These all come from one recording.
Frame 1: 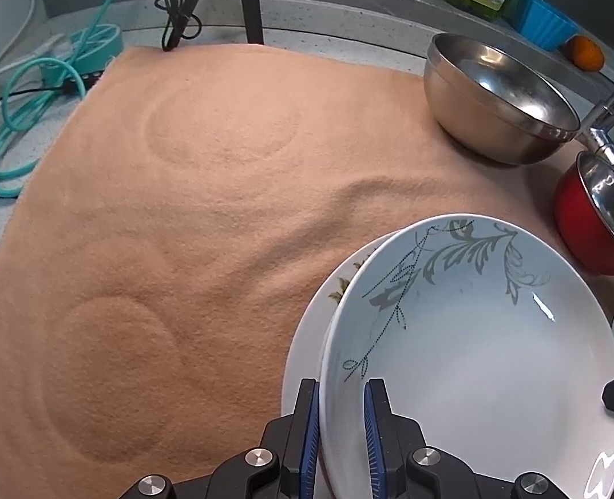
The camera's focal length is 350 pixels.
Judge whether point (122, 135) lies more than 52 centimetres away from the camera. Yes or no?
No
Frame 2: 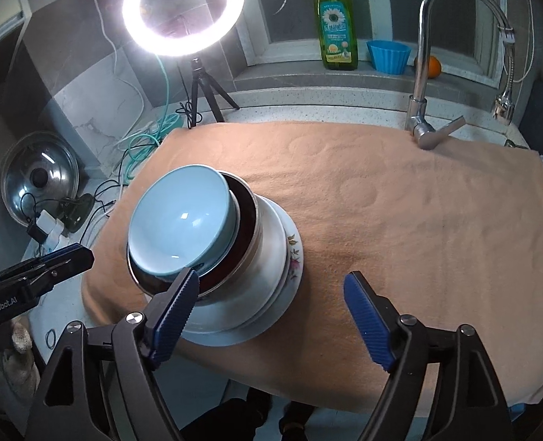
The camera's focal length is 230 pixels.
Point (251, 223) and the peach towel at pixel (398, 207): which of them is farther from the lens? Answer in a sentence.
Of point (251, 223) and the peach towel at pixel (398, 207), the camera is farther from the peach towel at pixel (398, 207).
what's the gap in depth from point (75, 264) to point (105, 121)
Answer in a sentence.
The depth gap between point (75, 264) and the farther point (105, 121) is 38.5 centimetres.
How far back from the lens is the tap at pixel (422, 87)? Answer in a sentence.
Measured from the camera, the tap at pixel (422, 87) is 27.4 centimetres away.
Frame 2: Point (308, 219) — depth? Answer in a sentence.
Point (308, 219) has a depth from the camera of 29.8 centimetres.
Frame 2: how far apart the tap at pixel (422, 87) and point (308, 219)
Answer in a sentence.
Point (308, 219) lies at a distance from the tap at pixel (422, 87) of about 29.9 centimetres.
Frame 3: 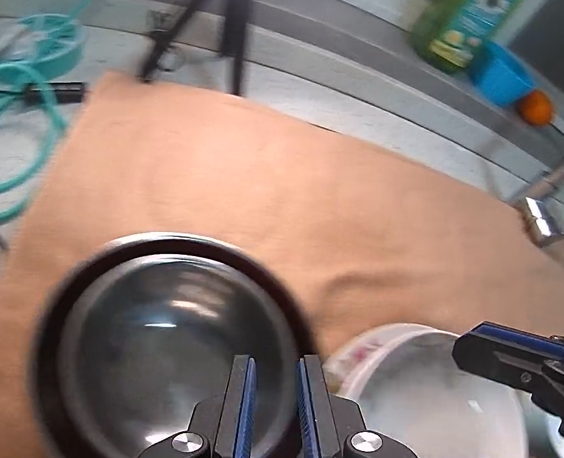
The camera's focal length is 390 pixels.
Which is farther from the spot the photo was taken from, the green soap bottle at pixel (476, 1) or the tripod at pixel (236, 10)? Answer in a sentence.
Of the green soap bottle at pixel (476, 1) and the tripod at pixel (236, 10), the one sitting further away is the green soap bottle.
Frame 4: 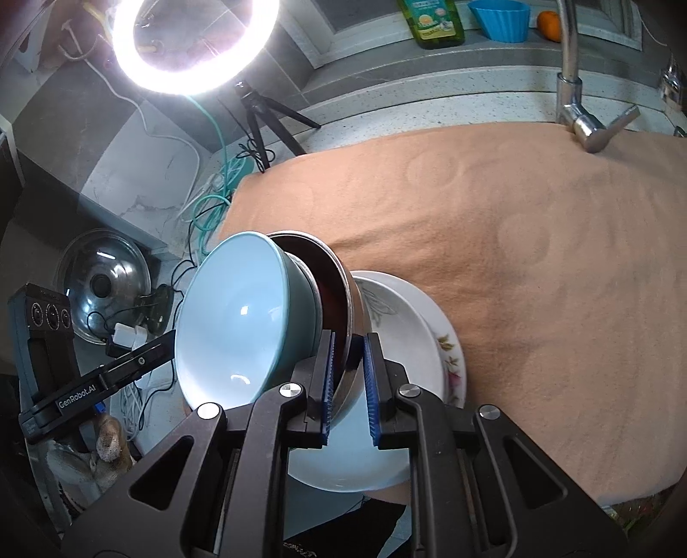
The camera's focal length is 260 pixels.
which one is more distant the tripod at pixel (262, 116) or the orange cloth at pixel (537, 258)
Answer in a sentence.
Of the tripod at pixel (262, 116) and the orange cloth at pixel (537, 258), the more remote from the camera is the tripod.
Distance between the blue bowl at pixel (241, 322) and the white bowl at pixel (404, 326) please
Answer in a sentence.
distance from the blue bowl at pixel (241, 322) to the white bowl at pixel (404, 326) is roughly 11.6 centimetres
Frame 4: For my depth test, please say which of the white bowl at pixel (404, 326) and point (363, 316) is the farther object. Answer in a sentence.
When the white bowl at pixel (404, 326) and point (363, 316) are compared by camera distance, the farther is the white bowl at pixel (404, 326).
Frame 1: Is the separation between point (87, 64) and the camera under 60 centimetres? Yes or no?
Yes
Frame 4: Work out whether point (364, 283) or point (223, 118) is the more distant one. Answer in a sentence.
Of point (364, 283) and point (223, 118), the one with the larger depth is point (223, 118).
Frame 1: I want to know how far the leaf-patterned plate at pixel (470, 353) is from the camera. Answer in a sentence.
The leaf-patterned plate at pixel (470, 353) has a depth from the camera of 15.3 centimetres.
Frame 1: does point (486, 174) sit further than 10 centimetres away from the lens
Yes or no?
Yes
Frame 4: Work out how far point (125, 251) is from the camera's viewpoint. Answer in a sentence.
From where the picture was taken, point (125, 251) is about 54.3 centimetres away.
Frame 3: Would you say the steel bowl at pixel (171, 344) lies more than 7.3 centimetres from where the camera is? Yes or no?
Yes
